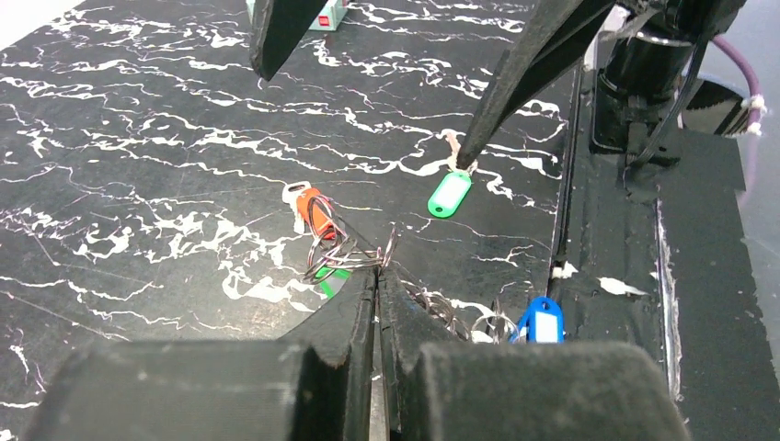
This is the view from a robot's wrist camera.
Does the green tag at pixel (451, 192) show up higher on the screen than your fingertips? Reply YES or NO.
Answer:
YES
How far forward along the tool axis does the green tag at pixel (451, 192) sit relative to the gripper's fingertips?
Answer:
14.1 centimetres
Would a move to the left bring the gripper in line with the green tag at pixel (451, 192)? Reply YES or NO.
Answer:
NO
